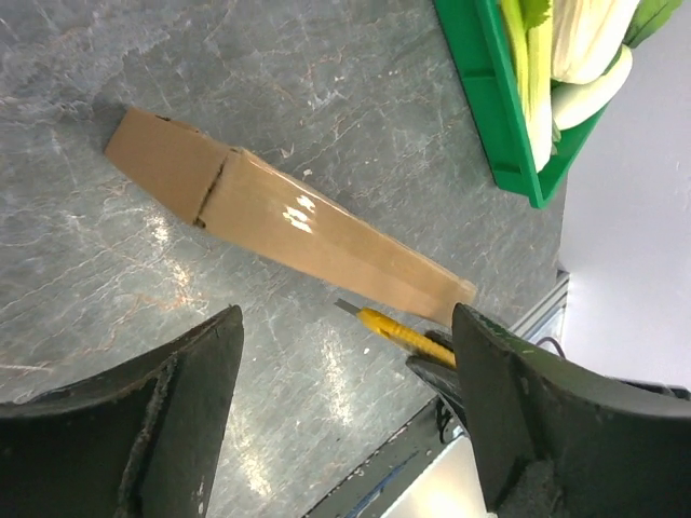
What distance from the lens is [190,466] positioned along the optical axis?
0.100 m

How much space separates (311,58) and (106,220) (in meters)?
0.177

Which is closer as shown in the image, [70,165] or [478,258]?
[70,165]

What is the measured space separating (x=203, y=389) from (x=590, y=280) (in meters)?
0.808

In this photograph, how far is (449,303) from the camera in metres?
0.261

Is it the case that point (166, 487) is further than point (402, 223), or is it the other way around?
point (402, 223)

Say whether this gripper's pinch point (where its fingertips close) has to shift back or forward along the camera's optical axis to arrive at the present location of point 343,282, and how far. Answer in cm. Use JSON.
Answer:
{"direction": "forward", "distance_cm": 4.9}

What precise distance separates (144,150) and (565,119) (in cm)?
48.9

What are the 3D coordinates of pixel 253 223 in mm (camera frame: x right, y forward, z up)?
(-36, 155, 13)

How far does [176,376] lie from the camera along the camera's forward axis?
0.091m

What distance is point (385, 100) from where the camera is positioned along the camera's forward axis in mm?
364

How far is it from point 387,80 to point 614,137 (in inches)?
18.22

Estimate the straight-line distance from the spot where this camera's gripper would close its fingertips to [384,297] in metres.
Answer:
0.074

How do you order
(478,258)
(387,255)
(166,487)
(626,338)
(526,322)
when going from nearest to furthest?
(166,487) < (387,255) < (478,258) < (526,322) < (626,338)

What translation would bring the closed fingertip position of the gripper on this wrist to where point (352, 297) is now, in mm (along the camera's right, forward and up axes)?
(3, 255, -16)

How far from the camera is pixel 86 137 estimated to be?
225 millimetres

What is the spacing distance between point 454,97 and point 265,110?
22.0 centimetres

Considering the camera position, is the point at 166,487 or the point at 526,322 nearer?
the point at 166,487

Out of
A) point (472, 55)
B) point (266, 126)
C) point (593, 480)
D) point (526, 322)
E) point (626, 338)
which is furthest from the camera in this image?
point (626, 338)

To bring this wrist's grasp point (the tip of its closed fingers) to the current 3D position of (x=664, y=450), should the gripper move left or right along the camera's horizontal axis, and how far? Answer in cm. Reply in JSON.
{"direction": "right", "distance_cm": 4.0}

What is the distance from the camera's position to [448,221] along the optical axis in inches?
18.84

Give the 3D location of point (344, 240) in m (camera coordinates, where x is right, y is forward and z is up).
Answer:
(-0.003, 0.186, 0.009)

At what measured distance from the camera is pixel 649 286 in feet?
2.291

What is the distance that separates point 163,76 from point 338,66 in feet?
0.438

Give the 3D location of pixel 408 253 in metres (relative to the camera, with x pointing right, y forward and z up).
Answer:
(0.029, 0.220, 0.004)

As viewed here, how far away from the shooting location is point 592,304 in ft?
2.575

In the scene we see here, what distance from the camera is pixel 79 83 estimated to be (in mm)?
216
